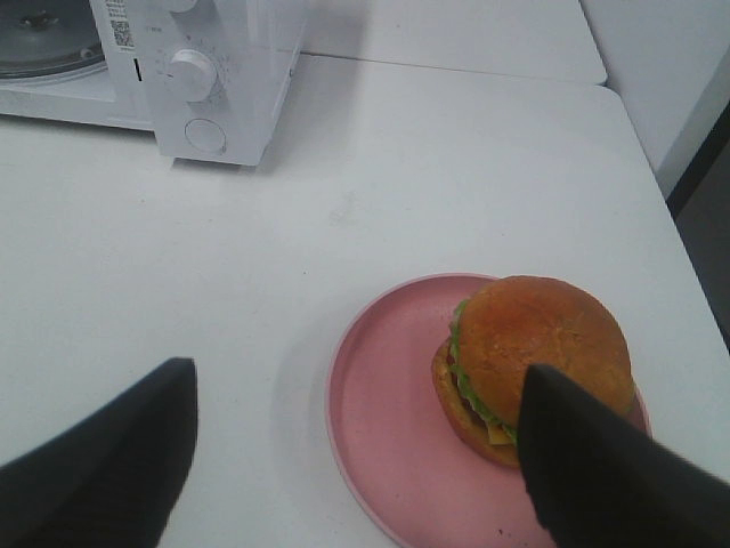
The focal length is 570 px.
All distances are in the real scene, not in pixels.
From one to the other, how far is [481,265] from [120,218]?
0.312 metres

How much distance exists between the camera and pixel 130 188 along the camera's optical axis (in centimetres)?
51.8

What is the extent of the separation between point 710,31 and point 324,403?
1.577 feet

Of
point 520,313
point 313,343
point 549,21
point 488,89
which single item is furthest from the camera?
point 549,21

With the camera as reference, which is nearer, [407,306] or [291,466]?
[291,466]

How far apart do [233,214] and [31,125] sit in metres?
0.243

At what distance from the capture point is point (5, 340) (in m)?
0.406

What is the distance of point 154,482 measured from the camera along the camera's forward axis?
9.4 cm

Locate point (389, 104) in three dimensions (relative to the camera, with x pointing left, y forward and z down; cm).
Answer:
(-2.7, 63.5, -16.5)

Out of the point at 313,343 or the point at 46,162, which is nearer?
the point at 313,343

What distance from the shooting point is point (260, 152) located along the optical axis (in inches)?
20.41

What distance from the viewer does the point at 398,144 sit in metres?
0.586

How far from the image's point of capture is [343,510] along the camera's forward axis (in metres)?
0.340

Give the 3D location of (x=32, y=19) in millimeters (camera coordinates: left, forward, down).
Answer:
(334, 577, -233)

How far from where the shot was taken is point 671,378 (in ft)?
1.367

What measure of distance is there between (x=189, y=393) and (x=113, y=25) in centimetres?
41.6

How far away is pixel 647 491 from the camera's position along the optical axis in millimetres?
78

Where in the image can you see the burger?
(536, 359)
